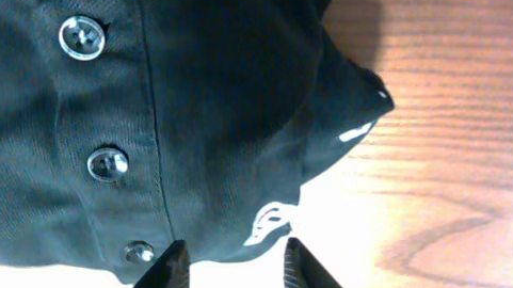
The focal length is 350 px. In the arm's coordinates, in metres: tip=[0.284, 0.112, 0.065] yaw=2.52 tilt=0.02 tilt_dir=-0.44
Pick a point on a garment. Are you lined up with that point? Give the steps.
Garment: at (78, 161)
Where the gripper would land: (235, 217)
Offset right in the image ~ -0.046 m
Offset up in the image ~ 0.023 m
Image right, in the arm's axes = (cos(yaw), sin(yaw)) = (cos(2.52), sin(2.52)) = (-0.813, 0.582)
Image up, in the arm's axes = (-sin(yaw), cos(yaw)) = (-0.582, -0.813)
Move = offset right * image right + offset up * image up = -0.046 * (-0.813, 0.582) + 0.023 * (-0.582, -0.813) = (0.024, -0.045) m
New position = tip + move = (0.284, 0.112) + (0.024, -0.045) = (0.308, 0.067) m
Distance to move = sqrt(0.024**2 + (-0.045)**2) = 0.051 m
Lined up (within 0.02 m)? 0.051 >= 0.02, so no
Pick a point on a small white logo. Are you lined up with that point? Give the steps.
Small white logo: at (274, 216)
Where the gripper would land: (235, 217)
Offset right in the image ~ 0.014 m
Offset up in the image ~ -0.008 m
Image right, in the arm's axes = (cos(yaw), sin(yaw)) = (cos(2.52), sin(2.52)) = (-0.813, 0.582)
Image up, in the arm's axes = (-sin(yaw), cos(yaw)) = (-0.582, -0.813)
Move = offset right * image right + offset up * image up = 0.014 * (-0.813, 0.582) + (-0.008) * (-0.582, -0.813) = (-0.007, 0.015) m
New position = tip + move = (0.284, 0.112) + (-0.007, 0.015) = (0.277, 0.127) m
Distance to move = sqrt((-0.007)**2 + 0.015**2) = 0.017 m
Lined up (within 0.02 m)? 0.017 < 0.02, so yes
